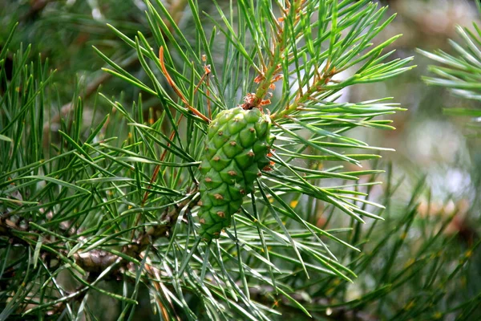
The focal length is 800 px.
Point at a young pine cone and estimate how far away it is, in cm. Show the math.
Pixel: (231, 166)
Endpoints: (205, 240), (253, 108)
Size in pixels = sqrt((253 - 205)^2 + (240 - 108)^2) = 140 px
Actual size ≈ 4.6 cm
Distance from the camera = focal length * actual size / size in pixels = 800 * 4.6 / 140 = 26.3 cm
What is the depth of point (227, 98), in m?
0.296
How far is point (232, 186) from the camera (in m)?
0.264
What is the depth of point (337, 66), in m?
0.271
